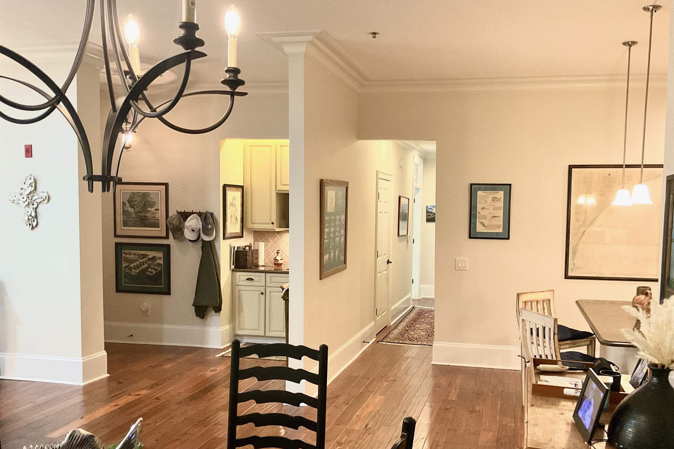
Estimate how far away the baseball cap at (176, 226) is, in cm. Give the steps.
Edges: (177, 212), (177, 240)
Physical size: about 31.3 cm
Size in pixels = 240 - 212 = 28 px
Focal length: about 660 px
Distance from the camera = focal length * physical size / size in pixels = 660 * 31.3 / 28 = 737.8 cm
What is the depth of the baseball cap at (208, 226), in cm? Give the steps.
Edges: (208, 211), (208, 241)
Physical size: about 34.1 cm
Size in pixels = 241 - 211 = 30 px
Distance from the camera = focal length * physical size / size in pixels = 660 * 34.1 / 30 = 750.2 cm
